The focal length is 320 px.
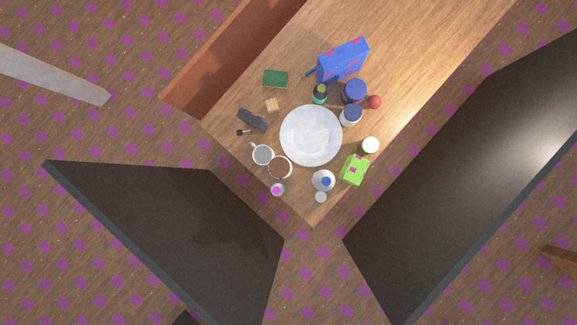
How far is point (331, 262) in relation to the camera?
1.97 meters

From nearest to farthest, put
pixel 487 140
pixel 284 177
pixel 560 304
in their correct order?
pixel 284 177 → pixel 487 140 → pixel 560 304

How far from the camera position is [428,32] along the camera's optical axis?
1.28 meters

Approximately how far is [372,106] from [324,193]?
38.4 centimetres

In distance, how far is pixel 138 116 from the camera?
206.7cm

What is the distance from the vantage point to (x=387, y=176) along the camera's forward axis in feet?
6.49

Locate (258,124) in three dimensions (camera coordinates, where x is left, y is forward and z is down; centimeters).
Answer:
(10.6, 112.2, -13.6)

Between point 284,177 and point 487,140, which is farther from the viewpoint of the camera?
point 487,140

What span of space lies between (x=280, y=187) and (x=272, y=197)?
0.86m

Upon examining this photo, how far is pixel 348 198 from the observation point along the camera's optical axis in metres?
1.98

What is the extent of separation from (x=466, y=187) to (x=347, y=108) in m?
0.49

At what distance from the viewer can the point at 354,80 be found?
116.3 cm

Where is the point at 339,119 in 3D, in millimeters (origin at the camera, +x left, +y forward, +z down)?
(-206, 1274, -172)

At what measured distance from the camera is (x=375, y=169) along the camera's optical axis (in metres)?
1.98

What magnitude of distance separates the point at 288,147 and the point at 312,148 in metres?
0.10

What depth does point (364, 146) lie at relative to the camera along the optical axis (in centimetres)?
115.4

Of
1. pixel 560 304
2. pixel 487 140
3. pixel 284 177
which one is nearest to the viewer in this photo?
pixel 284 177

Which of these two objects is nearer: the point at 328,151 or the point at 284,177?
the point at 284,177

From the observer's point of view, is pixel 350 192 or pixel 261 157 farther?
pixel 350 192

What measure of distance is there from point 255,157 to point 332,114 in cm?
35.4

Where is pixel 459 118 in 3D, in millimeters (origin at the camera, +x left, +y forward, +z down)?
(-968, 1791, -250)

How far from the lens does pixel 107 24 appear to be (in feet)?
6.89

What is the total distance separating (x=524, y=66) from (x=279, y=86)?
1.21 m
